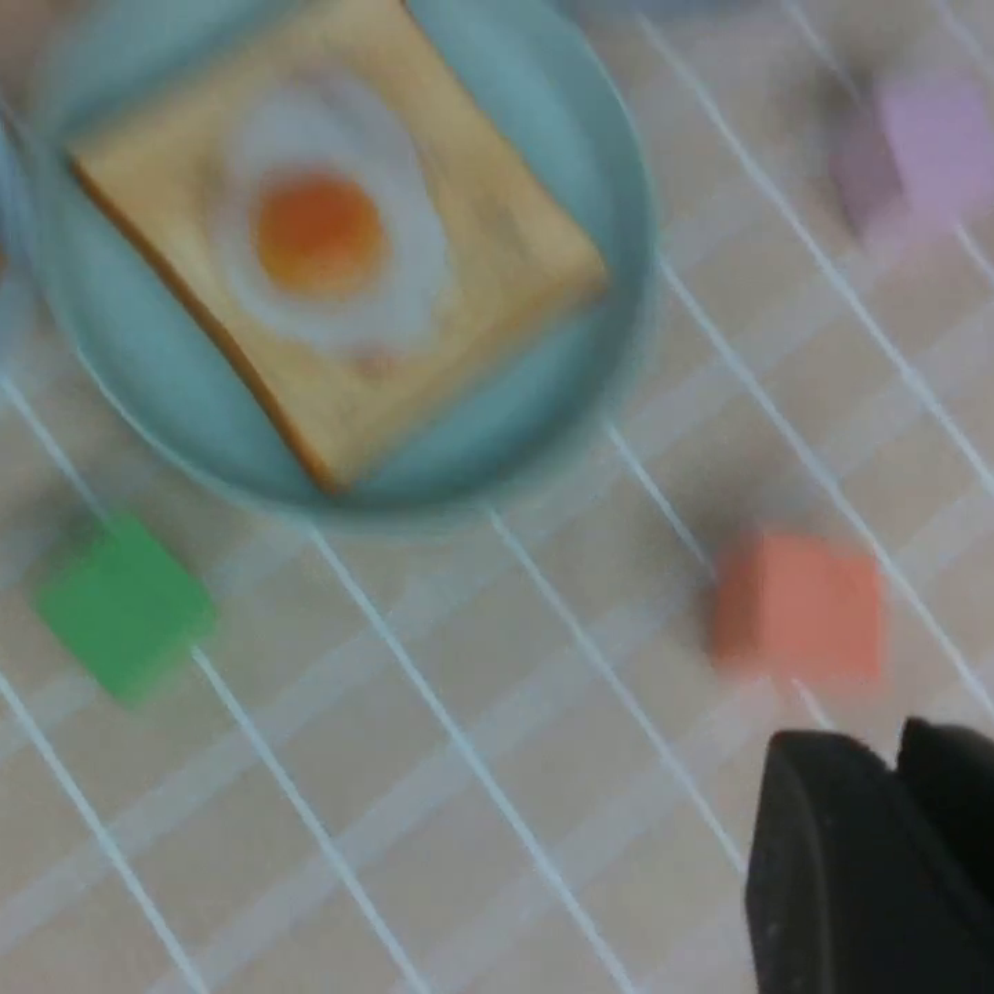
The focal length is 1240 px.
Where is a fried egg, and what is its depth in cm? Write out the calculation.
Location: (327, 222)
Opposite edges: (277, 87), (373, 364)
Apparent span = sqrt((373 - 277)**2 + (364 - 87)**2) = 293 px
Actual span ~ 9.0 cm
Depth = focal length * actual span / apparent span = 1240 * 9.0 / 293 = 38.1 cm
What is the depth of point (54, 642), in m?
0.352
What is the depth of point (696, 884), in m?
0.361
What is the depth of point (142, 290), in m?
0.374
